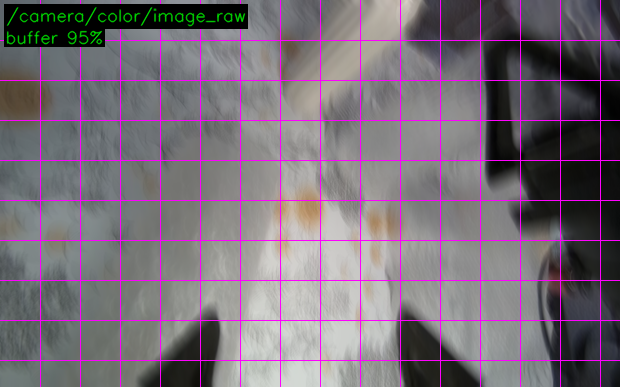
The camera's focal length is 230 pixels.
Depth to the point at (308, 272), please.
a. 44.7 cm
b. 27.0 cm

b

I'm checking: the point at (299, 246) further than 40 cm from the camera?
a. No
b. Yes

a

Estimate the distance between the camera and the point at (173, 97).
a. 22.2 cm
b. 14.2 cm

a

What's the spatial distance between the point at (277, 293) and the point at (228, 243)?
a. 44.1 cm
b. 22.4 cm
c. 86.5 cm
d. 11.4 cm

d

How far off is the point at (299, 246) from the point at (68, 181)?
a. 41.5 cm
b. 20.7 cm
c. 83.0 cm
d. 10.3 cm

b

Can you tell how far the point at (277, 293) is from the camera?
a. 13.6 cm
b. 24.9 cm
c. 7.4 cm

b

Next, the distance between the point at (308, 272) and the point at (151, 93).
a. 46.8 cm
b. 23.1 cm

b

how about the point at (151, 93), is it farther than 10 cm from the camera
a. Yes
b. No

a

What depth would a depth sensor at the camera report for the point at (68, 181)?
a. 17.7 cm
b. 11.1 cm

a

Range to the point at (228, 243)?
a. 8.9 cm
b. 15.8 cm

b

